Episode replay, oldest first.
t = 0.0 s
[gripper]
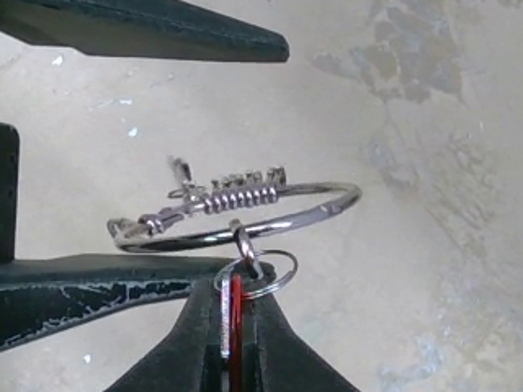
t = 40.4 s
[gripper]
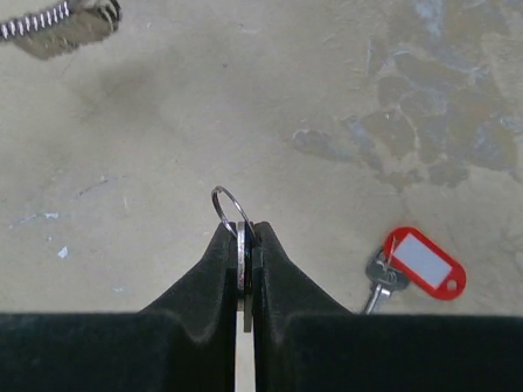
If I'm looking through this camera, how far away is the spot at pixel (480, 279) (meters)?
Seen from the camera, the spot at pixel (480, 279) lies at a depth of 0.245 m.

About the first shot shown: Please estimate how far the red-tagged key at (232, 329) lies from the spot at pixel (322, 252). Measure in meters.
Taking depth into account, the red-tagged key at (232, 329) and the spot at pixel (322, 252) are 0.376 m apart.

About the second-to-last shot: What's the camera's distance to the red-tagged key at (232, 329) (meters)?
Relative to the camera, the red-tagged key at (232, 329) sits at a depth of 0.109 m.

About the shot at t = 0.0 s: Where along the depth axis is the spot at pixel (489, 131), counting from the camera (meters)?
Relative to the camera, the spot at pixel (489, 131) sits at a depth of 0.502 m.

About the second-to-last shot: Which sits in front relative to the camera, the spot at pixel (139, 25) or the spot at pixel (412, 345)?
Of the spot at pixel (139, 25) and the spot at pixel (412, 345), the lower depth value goes to the spot at pixel (139, 25).

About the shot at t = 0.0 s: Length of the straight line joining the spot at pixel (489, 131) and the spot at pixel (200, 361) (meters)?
Between the spot at pixel (489, 131) and the spot at pixel (200, 361), the distance is 0.455 m.

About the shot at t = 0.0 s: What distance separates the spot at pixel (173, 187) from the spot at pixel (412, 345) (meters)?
A straight line from the spot at pixel (173, 187) to the spot at pixel (412, 345) would be 0.219 m long.

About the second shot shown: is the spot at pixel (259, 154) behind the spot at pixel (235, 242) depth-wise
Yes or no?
yes

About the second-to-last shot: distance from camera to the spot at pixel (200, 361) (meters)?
Relative to the camera, the spot at pixel (200, 361) sits at a depth of 0.092 m.

